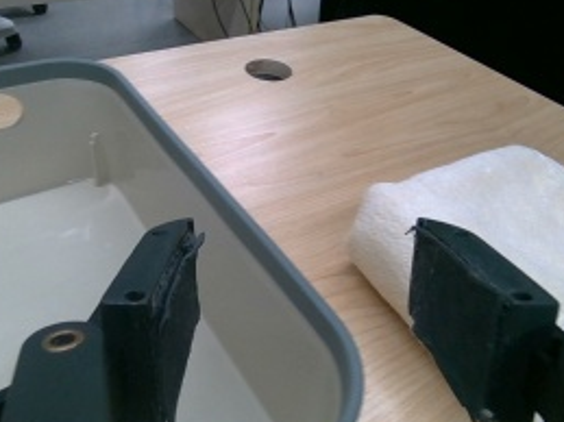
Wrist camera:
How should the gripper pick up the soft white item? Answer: Pinch a fold of the cloth firmly between the fingers and lift it slowly.
How far away does the surface at (484,216) sit from the point where this was shot in centimeters? Spell it out. Answer: twenty-seven centimetres
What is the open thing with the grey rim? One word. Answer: Tub
Is the tub at (262,283) more than 30 centimetres from where the picture was taken? Reply YES or NO. Answer: NO
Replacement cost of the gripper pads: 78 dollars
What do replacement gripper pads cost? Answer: The replacement gripper pads cost 78 dollars.
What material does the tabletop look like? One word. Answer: Wood
